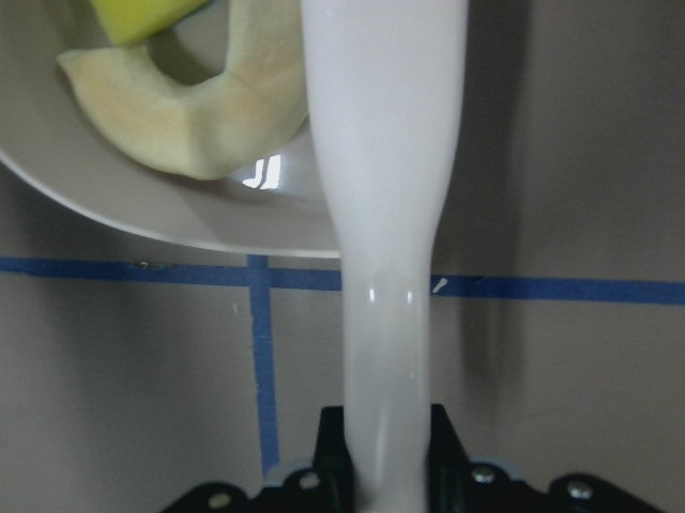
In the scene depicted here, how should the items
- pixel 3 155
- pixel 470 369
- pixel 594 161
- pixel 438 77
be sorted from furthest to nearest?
pixel 470 369
pixel 594 161
pixel 3 155
pixel 438 77

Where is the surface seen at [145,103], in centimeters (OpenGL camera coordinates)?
(-7.6, 5.9, -18.9)

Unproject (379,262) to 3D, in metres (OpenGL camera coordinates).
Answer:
(0.009, -0.001, -0.124)

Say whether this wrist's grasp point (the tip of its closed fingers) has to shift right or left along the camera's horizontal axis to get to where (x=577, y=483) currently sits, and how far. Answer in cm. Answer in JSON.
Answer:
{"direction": "right", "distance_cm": 3.8}

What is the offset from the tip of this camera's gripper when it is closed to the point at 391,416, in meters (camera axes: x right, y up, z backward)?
(0.000, 0.018, 0.035)

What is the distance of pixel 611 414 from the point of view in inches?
8.70

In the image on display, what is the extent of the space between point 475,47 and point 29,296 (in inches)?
9.60

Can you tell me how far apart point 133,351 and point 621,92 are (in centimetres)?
24.7

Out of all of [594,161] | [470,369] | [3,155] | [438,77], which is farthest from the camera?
[470,369]

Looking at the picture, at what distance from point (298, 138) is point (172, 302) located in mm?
104

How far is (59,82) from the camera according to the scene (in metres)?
0.191

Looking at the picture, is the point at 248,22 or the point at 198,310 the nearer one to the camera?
the point at 248,22

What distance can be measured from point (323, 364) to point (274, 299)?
0.130ft

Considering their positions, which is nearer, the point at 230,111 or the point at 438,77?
the point at 438,77

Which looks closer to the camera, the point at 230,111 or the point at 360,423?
the point at 360,423

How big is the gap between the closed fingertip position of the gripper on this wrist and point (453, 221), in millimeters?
92

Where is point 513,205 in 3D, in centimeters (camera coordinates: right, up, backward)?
(6.8, 2.1, -19.9)

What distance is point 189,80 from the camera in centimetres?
20.1

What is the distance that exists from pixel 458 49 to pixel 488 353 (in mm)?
142

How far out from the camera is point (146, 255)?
23.6cm

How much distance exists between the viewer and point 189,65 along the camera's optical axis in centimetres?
20.0

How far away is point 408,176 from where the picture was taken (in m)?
0.121

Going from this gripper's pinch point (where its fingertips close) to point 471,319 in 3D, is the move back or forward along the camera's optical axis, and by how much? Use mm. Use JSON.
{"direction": "forward", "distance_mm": 57}

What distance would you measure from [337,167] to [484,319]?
0.122 meters

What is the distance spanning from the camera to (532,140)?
0.190 m

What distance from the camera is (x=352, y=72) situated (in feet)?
0.383

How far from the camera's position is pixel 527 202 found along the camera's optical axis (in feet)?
0.650
